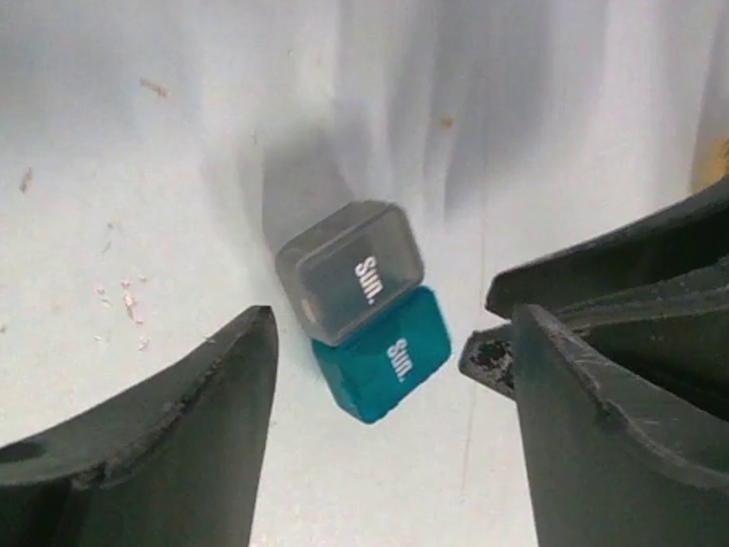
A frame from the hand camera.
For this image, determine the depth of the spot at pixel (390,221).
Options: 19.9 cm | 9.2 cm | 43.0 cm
19.9 cm

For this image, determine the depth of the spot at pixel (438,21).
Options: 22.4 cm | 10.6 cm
22.4 cm

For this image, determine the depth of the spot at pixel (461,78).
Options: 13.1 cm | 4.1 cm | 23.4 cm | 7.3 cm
23.4 cm

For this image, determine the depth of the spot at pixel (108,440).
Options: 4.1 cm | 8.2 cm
8.2 cm

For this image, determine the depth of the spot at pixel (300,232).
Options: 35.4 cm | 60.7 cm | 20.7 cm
20.7 cm

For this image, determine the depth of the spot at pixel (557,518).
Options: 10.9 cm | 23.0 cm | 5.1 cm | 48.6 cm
10.9 cm

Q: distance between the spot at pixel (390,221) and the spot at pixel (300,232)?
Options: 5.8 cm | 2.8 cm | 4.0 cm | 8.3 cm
2.8 cm

